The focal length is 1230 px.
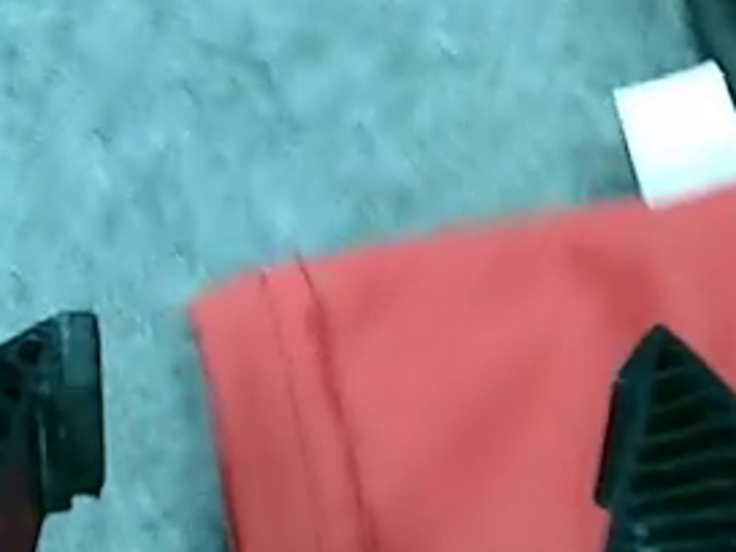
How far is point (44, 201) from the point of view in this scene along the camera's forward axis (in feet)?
0.551

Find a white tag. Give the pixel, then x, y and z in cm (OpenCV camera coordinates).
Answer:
(688, 131), at (4.3, -2.0, 17.8)

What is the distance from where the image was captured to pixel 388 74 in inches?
6.86

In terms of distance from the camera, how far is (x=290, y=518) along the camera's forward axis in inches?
6.31

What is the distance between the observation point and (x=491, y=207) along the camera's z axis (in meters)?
0.177

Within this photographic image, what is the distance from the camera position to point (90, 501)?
0.555ft

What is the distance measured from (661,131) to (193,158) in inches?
2.53

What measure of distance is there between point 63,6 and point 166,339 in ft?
0.162

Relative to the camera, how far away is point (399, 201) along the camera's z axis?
0.175 metres

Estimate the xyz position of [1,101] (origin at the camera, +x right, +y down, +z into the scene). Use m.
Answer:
(-0.051, -0.024, 0.167)

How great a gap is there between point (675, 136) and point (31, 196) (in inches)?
3.50

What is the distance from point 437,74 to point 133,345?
0.186 ft

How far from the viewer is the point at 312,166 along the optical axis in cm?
17.3

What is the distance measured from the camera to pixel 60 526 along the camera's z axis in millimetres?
168

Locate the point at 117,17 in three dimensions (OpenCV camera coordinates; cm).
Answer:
(-3.5, -3.6, 16.9)

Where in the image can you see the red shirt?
(526,407)
